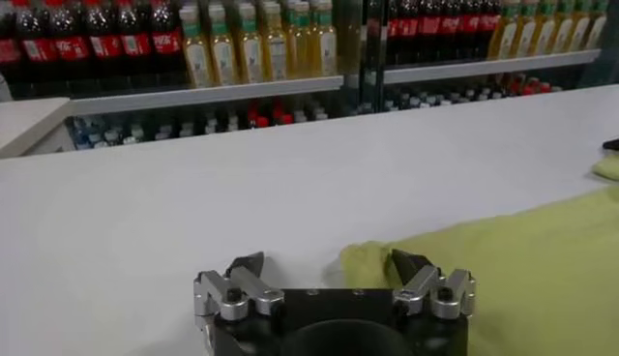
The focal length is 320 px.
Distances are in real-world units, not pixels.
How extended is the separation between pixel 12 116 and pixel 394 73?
0.898 metres

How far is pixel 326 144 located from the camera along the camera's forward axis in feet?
1.263

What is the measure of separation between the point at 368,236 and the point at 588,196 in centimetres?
20.3

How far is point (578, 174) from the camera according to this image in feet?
1.048

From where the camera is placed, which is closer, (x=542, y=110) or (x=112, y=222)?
(x=112, y=222)

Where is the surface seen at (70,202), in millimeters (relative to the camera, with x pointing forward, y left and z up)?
(295, 223, -18)

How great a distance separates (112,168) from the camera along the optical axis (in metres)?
0.345

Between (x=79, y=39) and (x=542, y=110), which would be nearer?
(x=542, y=110)

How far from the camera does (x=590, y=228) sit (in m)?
0.247

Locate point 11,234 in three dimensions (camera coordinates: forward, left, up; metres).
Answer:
(0.258, 0.244, -0.042)

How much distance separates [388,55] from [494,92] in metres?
0.551

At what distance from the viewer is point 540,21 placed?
104.6 centimetres

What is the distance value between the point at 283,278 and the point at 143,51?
808 millimetres

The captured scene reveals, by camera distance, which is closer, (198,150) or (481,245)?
(481,245)

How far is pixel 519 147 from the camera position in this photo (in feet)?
1.222

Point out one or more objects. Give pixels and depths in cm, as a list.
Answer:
- shirt [371,259]: 22.3 cm

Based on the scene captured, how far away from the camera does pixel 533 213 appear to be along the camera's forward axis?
0.261 meters

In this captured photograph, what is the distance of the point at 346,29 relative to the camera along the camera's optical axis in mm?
871
